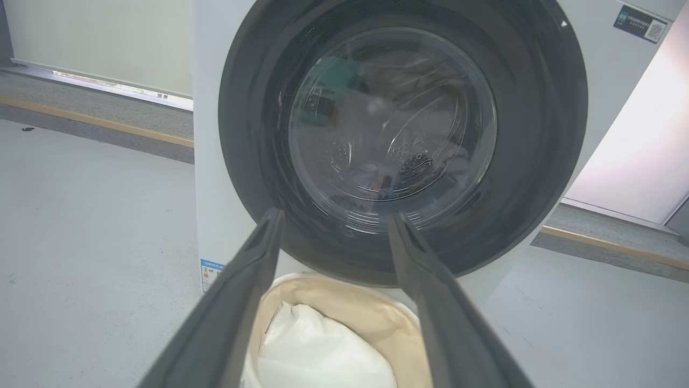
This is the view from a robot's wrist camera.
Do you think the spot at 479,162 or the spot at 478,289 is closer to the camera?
The spot at 479,162

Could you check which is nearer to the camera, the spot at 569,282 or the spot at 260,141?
The spot at 260,141

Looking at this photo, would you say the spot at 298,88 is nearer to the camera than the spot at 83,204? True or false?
True

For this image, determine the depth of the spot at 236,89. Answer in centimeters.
34.1 cm

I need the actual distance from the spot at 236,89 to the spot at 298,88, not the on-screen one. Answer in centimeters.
8.3 cm

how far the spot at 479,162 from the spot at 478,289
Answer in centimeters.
28.4 cm

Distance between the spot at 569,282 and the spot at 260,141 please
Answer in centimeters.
127.3 cm

